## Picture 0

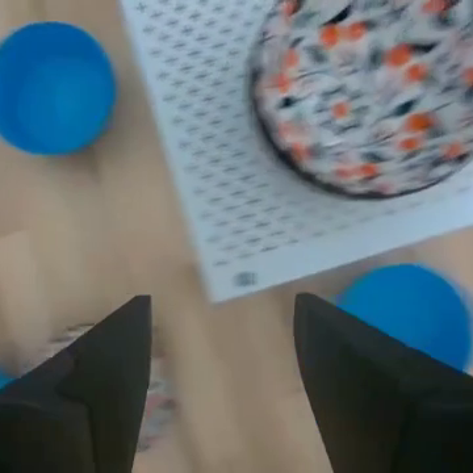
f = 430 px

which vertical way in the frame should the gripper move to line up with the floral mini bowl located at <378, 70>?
up

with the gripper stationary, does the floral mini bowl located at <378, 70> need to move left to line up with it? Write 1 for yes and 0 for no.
1

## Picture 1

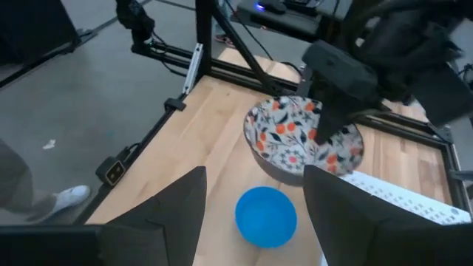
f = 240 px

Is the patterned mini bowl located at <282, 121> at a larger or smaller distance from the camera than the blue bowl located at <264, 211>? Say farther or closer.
closer

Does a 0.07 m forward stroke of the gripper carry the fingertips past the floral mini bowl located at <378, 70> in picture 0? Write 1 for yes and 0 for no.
0

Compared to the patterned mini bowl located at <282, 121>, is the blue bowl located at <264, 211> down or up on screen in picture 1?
down

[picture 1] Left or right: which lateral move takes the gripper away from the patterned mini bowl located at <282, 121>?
left

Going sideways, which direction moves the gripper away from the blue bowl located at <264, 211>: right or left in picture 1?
left

